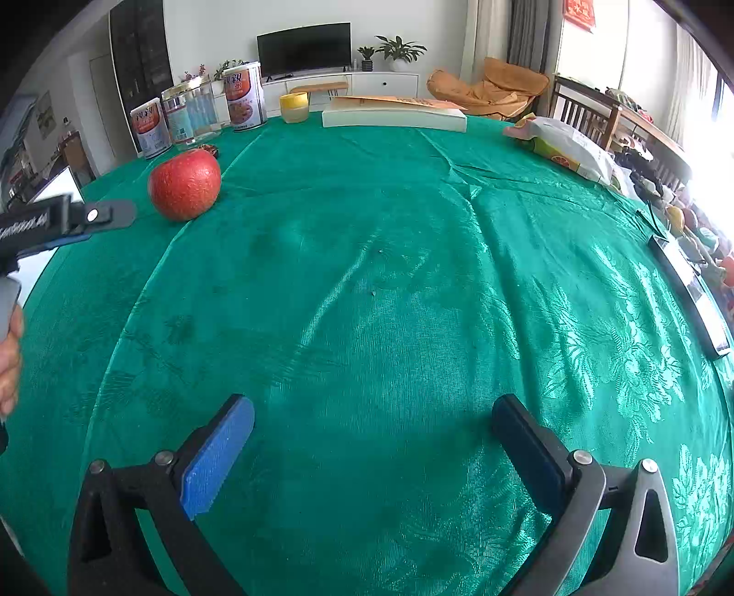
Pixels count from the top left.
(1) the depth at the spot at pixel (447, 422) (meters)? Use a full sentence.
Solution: Relative to the camera, the spot at pixel (447, 422) sits at a depth of 0.109 metres.
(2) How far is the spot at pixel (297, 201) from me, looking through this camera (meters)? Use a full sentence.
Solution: From the viewpoint of this photo, the spot at pixel (297, 201) is 0.206 metres away.
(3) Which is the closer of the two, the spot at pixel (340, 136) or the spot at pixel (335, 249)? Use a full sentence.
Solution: Measured from the camera, the closer of the spot at pixel (340, 136) and the spot at pixel (335, 249) is the spot at pixel (335, 249).
